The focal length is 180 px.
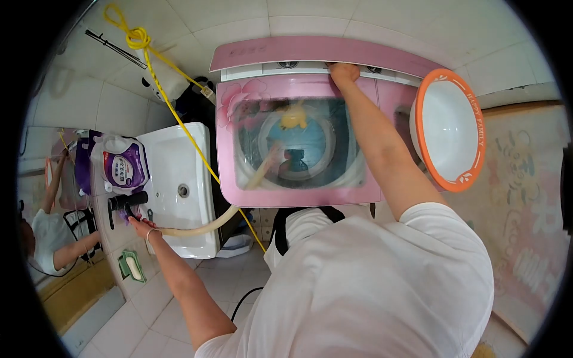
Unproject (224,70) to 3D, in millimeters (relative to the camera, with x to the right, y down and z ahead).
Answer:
(-201, -330, 406)

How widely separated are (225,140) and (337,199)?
34.6 centimetres

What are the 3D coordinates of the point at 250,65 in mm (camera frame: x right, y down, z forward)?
(-127, -338, 411)

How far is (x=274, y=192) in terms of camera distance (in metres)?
0.509

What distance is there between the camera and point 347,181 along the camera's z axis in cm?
54.9

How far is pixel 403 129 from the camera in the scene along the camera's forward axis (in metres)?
0.476

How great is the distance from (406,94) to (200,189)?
743 mm

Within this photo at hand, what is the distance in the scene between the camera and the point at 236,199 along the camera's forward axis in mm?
481

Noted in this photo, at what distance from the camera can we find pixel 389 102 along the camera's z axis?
0.446 metres

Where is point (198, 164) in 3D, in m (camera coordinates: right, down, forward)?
(-0.329, -0.080, 0.548)

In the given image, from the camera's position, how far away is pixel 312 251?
26.8 cm

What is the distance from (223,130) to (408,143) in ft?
1.784

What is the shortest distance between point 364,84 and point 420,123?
7.98 inches

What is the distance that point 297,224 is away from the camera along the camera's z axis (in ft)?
1.449

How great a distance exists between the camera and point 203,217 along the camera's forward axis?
568 mm

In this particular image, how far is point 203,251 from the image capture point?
57.8 centimetres
